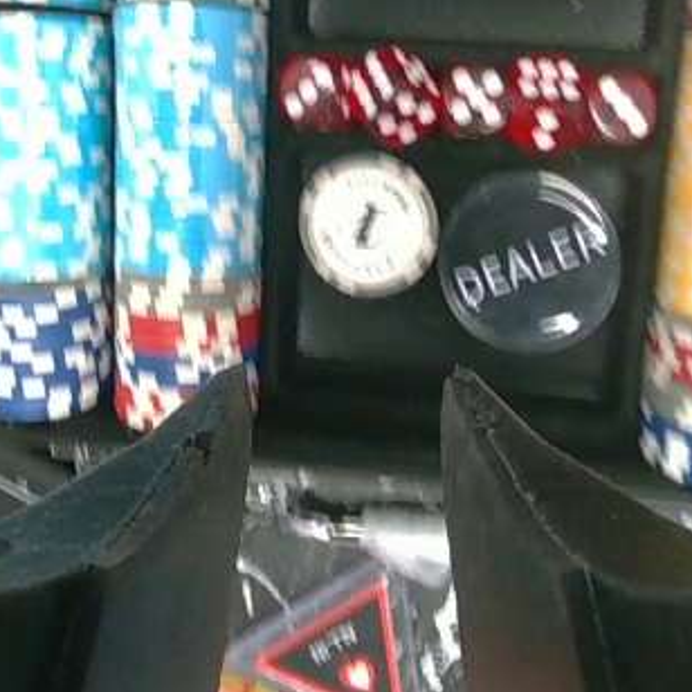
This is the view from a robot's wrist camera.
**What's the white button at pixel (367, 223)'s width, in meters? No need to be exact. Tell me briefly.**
0.04 metres or so.

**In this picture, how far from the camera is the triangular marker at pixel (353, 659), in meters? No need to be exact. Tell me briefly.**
0.28 metres.

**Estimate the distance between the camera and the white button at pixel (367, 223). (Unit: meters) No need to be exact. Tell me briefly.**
0.25 metres.

